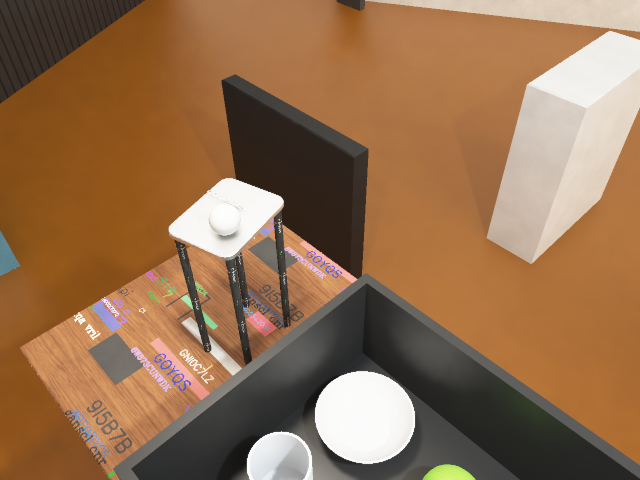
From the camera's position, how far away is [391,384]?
820 mm

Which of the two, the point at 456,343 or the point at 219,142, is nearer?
the point at 456,343

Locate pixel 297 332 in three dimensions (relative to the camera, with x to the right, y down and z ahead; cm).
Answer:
(-2.9, 11.9, 72.6)

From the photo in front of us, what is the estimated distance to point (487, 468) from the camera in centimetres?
76.4

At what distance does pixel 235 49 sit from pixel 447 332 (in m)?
2.841

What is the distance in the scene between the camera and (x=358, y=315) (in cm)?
81.9

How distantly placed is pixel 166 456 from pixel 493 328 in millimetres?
1354

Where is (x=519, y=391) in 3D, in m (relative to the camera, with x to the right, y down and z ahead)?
(0.234, 0.177, 0.660)

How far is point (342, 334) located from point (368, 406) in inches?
4.57

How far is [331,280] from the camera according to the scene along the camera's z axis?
3.338 feet

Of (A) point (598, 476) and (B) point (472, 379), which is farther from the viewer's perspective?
(B) point (472, 379)

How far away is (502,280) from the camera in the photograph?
1927 mm

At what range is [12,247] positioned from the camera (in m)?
2.080

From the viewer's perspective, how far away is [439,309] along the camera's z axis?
72.49 inches

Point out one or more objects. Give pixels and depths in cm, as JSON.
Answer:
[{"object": "ball", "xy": [224, 219], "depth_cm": 68.7}]

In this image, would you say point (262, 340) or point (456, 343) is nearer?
point (456, 343)

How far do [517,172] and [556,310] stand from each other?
1.527ft

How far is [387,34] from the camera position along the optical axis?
3324 mm
